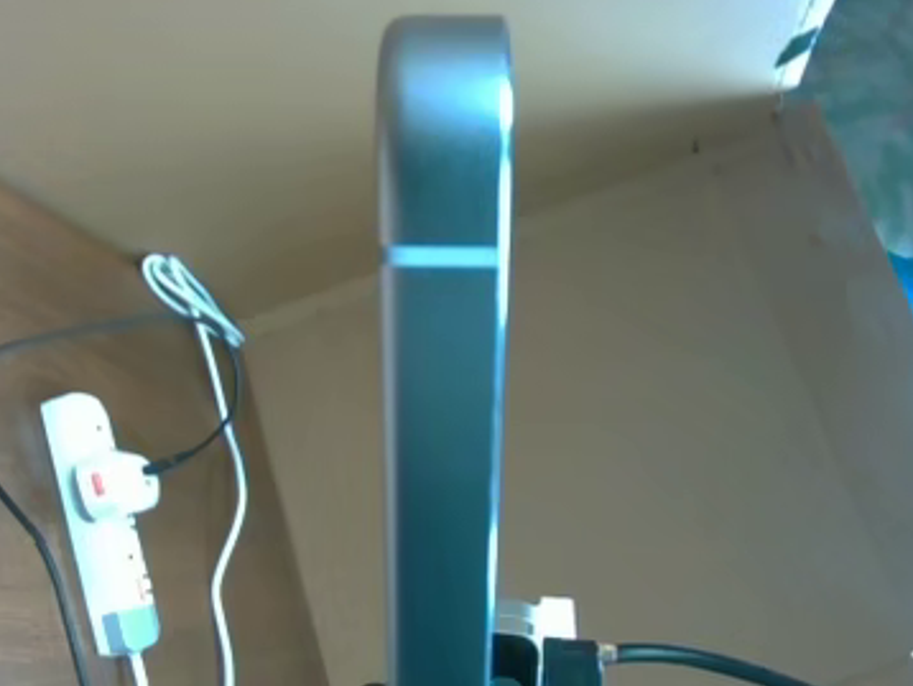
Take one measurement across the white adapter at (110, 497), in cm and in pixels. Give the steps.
Physical size ≈ 20.3 cm
Edges: (86, 394), (147, 647)
Apparent size = √((147 − 86)² + (647 − 394)²) = 260 px
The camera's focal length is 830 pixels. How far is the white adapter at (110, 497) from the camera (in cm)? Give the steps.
Distance = focal length × physical size ÷ apparent size = 830 × 20.3 ÷ 260 = 64.8 cm
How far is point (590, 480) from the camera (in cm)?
95.7
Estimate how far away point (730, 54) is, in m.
0.841
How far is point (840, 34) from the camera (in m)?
2.408
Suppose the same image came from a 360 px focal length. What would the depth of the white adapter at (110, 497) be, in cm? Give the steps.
Distance = focal length × physical size ÷ apparent size = 360 × 20.3 ÷ 260 = 28.1 cm
